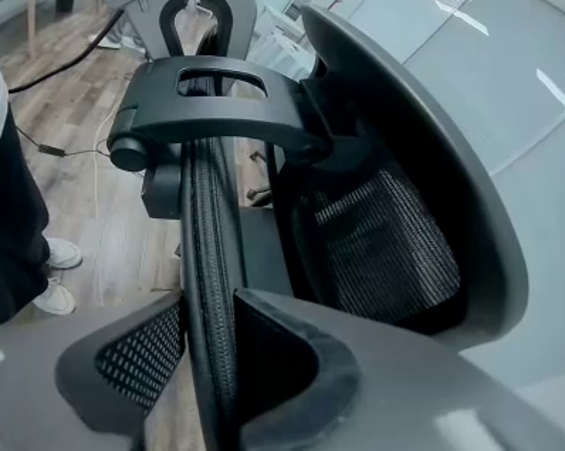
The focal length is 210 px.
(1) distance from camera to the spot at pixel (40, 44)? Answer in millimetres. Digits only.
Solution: 591
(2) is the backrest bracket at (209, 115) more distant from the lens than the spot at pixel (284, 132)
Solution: No
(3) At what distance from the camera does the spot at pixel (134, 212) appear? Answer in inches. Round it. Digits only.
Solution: 37
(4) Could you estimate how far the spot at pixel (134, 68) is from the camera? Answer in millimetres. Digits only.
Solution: 1199
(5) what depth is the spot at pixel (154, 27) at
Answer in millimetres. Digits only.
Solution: 101
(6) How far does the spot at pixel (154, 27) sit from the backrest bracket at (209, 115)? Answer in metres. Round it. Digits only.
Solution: 0.11
